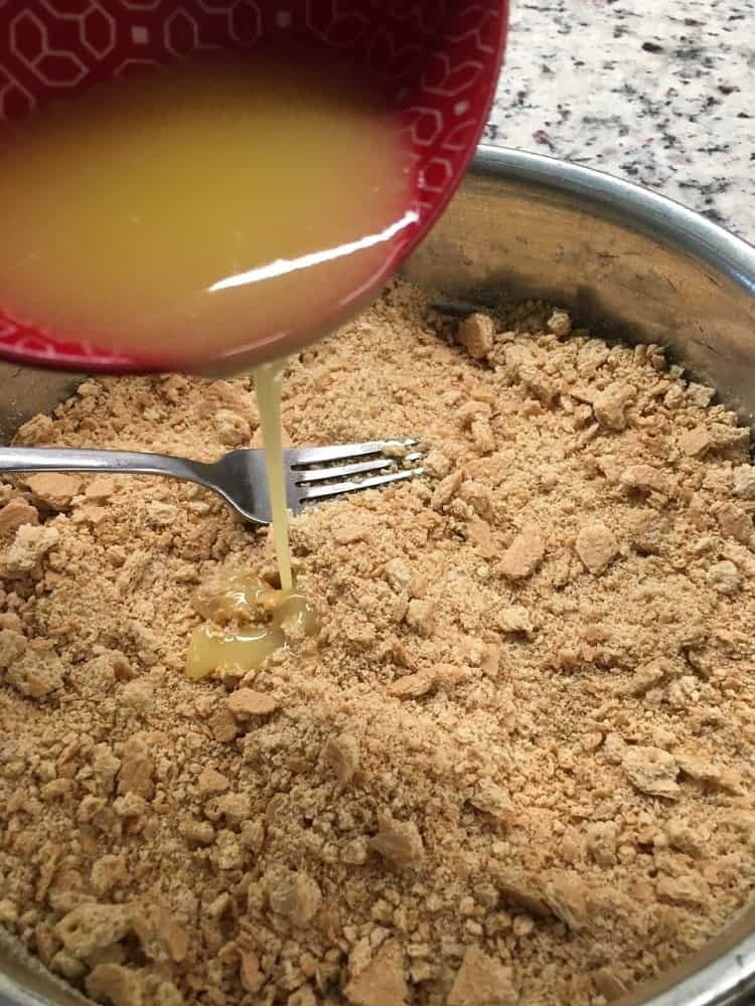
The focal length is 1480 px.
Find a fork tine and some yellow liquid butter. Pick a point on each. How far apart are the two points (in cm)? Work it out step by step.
Fork tine: at (340, 452), depth ≈ 52.6 cm
Yellow liquid butter: at (275, 464), depth ≈ 48.1 cm
Offset across the image ≈ 2.1 cm
Depth offset = 52.6 - 48.1 = 4.5 cm
Straight-line distance = √(offset across the image² + depth offset²) = √(2.1² + 4.5²) = 5.0 cm
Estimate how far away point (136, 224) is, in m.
0.412
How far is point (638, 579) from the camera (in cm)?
49.8
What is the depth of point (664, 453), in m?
0.523
